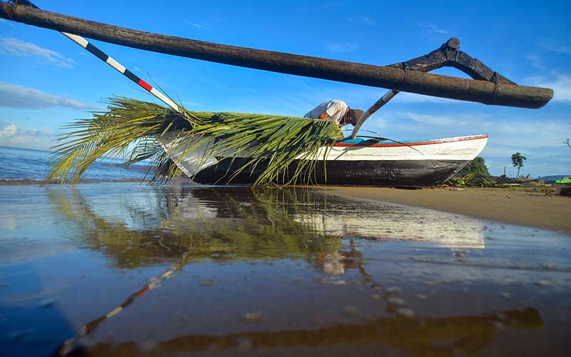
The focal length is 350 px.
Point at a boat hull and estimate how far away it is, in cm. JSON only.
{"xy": [347, 163], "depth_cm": 489.3}
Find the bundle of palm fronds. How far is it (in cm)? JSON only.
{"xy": [198, 131], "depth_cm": 459.3}
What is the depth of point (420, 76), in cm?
250.4
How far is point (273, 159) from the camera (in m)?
4.67
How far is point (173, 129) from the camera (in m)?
4.65
